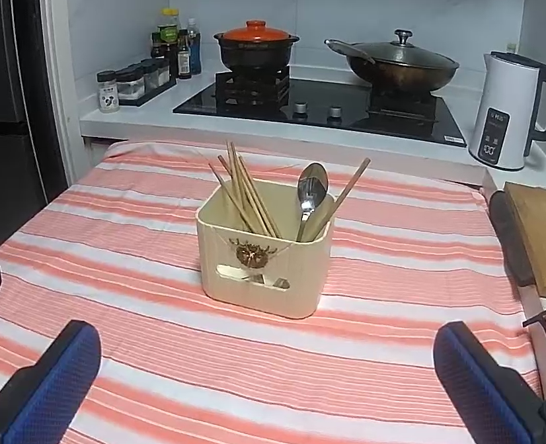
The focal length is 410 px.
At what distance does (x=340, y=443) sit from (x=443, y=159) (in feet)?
2.165

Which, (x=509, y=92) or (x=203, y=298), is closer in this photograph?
(x=203, y=298)

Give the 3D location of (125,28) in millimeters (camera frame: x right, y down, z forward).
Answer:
(-461, -604, 1112)

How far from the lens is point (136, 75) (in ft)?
3.528

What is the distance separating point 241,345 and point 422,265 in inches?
12.42

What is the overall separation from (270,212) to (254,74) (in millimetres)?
663

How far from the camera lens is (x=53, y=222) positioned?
0.693 m

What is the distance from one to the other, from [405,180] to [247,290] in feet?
1.588

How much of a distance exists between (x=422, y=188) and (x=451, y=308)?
0.358m

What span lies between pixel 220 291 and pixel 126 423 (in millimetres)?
220

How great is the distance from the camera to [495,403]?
0.260ft

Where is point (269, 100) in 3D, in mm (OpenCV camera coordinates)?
(-10, -338, 1104)

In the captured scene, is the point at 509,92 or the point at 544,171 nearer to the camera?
the point at 509,92

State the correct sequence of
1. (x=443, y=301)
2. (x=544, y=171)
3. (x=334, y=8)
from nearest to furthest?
1. (x=443, y=301)
2. (x=544, y=171)
3. (x=334, y=8)

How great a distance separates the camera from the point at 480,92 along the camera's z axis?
1.247m

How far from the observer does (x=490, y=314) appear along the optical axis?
1.666 feet

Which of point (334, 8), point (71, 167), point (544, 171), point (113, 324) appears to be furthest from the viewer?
point (334, 8)

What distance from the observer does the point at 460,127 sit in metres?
1.005

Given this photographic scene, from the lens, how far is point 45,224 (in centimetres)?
68.4

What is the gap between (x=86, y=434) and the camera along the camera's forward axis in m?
0.363

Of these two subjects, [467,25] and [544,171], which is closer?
[544,171]

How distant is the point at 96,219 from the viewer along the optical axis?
706 millimetres

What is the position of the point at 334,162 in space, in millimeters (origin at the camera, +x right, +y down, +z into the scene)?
(137, -131, 886)
